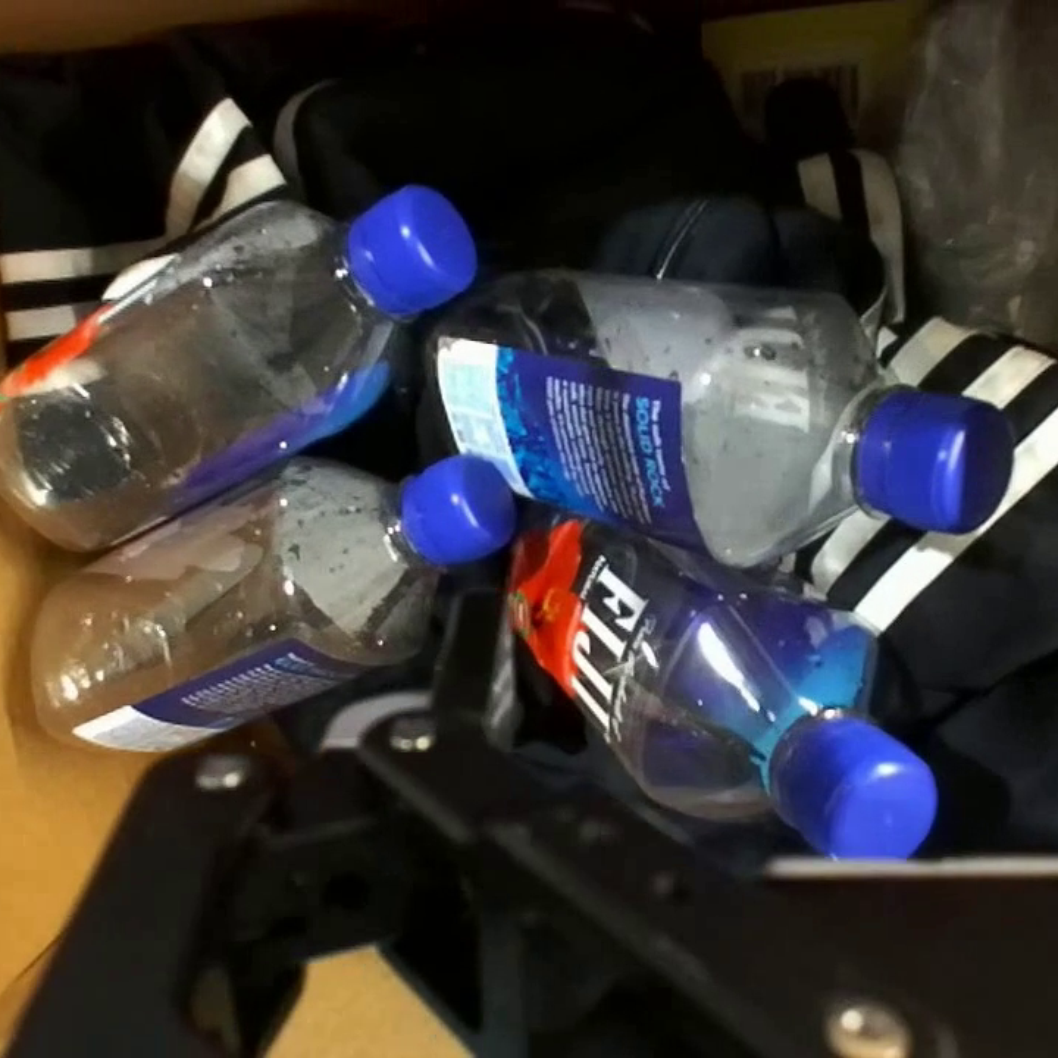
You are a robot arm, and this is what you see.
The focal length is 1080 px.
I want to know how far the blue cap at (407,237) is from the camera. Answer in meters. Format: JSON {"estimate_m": 0.282}
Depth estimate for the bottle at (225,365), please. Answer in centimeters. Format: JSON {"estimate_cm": 30.0}
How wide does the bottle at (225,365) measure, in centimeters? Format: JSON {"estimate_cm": 6.3}
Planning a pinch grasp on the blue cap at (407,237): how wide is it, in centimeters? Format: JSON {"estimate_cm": 3.3}
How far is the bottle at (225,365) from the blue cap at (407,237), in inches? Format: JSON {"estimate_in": 2.5}
